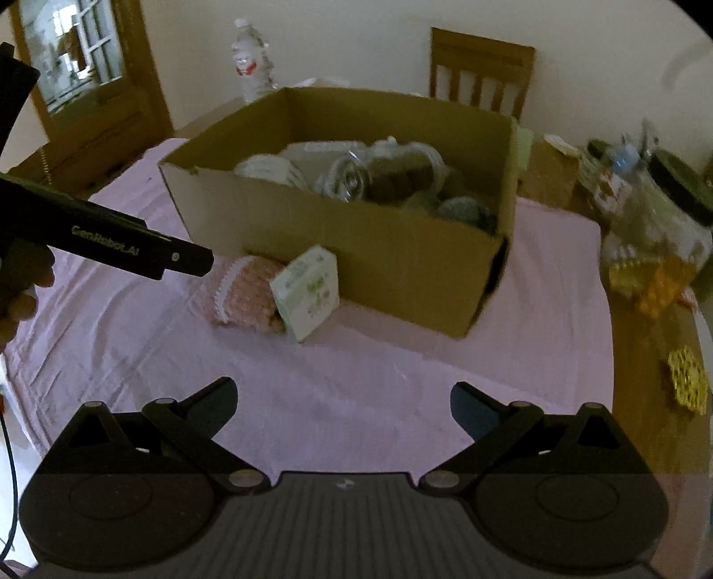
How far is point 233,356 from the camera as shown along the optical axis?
24.2 cm

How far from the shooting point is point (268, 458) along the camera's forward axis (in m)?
0.194

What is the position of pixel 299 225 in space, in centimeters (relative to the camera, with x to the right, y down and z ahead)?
(-3.0, -5.3, 21.6)

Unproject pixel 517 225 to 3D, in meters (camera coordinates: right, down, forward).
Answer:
(0.187, -0.086, 0.319)

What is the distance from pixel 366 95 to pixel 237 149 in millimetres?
158

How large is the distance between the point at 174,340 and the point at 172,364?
2.4cm

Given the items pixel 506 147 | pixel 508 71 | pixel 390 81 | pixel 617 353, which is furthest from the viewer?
pixel 390 81

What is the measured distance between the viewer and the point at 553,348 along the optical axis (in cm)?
22.8

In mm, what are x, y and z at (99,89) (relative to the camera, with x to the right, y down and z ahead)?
(-1861, -1635, 1578)

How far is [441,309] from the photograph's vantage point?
223mm

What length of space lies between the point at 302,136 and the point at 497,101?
0.984m

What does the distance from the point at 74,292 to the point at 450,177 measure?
1.437 ft

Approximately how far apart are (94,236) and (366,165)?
0.192 metres

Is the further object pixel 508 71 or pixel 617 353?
pixel 508 71

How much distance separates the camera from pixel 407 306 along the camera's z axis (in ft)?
0.777

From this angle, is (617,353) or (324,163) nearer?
(617,353)

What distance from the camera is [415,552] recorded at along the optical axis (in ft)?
0.122

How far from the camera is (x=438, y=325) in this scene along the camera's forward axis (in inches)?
9.42

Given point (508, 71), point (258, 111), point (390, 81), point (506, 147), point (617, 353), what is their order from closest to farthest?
point (617, 353) → point (506, 147) → point (258, 111) → point (508, 71) → point (390, 81)

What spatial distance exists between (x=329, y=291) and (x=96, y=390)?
8.76 inches

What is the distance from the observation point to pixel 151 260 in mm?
137

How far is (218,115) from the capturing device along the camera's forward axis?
620 mm

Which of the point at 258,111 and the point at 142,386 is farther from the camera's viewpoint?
the point at 258,111
